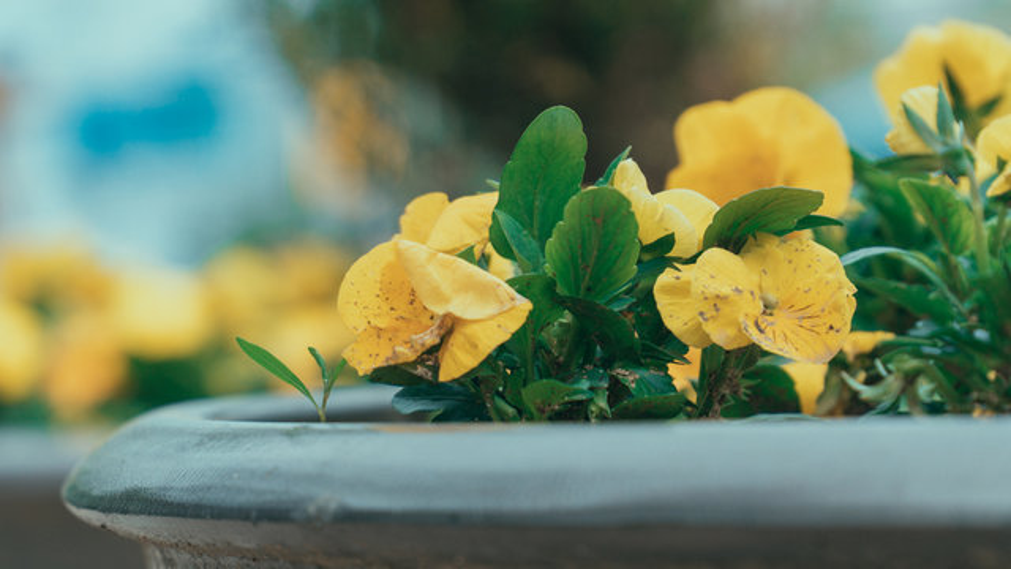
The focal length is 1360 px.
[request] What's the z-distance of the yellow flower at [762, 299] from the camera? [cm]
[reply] 34.3 centimetres.
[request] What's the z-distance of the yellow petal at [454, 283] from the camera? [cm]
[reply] 32.7 centimetres.
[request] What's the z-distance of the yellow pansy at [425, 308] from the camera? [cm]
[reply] 34.5 centimetres.
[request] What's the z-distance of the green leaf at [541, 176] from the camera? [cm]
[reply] 35.1 centimetres.
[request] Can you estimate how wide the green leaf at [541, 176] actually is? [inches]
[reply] 0.8 inches.
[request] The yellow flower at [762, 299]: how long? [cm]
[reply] 5.0 centimetres.
